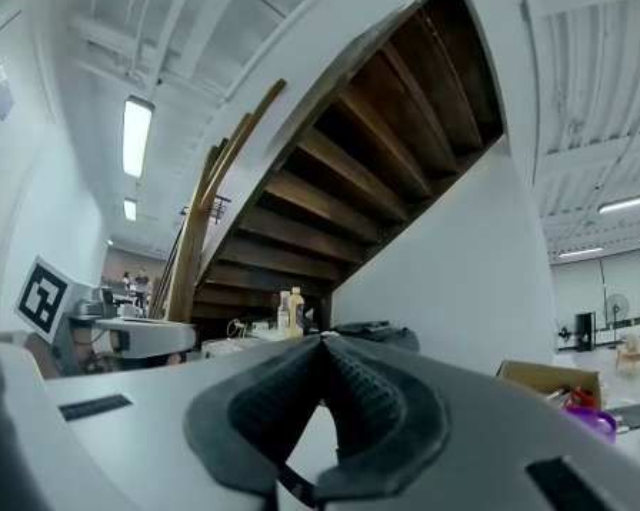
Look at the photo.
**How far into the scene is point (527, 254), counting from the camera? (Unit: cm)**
approximately 114.2cm

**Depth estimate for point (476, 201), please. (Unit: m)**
approximately 1.382m

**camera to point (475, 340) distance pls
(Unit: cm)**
approximately 129.6cm

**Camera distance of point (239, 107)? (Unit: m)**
approximately 1.167m

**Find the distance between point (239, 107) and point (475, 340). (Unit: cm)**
approximately 226.5cm

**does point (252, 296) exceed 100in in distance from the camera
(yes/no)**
no

